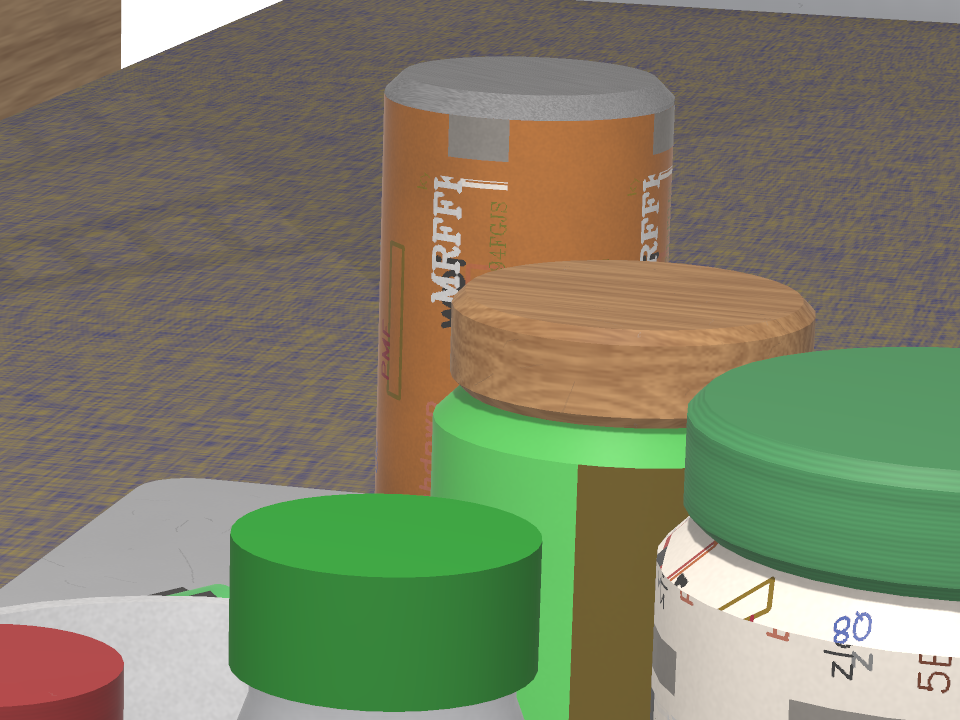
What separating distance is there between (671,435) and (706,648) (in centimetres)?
13.2

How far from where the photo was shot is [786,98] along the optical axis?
164.1 cm

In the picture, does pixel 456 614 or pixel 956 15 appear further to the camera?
pixel 956 15

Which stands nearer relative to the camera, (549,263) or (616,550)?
(616,550)

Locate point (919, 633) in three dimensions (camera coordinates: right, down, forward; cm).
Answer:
(4.9, 3.0, 42.3)

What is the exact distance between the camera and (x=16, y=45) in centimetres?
186.5

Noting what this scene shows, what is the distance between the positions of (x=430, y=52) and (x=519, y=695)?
118.2 centimetres

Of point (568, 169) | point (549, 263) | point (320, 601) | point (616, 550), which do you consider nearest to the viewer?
point (320, 601)

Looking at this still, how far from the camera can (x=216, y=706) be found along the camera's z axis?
20.81 inches

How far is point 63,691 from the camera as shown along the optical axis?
0.404 m

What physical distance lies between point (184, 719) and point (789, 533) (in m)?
0.129

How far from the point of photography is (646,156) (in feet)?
2.785

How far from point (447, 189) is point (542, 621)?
0.281 meters

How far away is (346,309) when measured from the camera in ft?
3.923

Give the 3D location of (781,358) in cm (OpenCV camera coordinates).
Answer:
(3.7, 0.0, 47.3)

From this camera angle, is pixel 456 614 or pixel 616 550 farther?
pixel 616 550

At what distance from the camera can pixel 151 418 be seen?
3.444ft

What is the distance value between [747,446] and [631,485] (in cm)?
13.2

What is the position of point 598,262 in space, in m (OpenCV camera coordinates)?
(0.019, -0.016, 0.613)

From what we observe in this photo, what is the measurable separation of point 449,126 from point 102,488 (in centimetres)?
18.3

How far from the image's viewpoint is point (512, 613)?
359 mm

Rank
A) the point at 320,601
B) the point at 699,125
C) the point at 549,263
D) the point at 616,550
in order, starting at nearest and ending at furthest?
1. the point at 320,601
2. the point at 616,550
3. the point at 549,263
4. the point at 699,125

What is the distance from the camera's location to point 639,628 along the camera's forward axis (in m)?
0.571
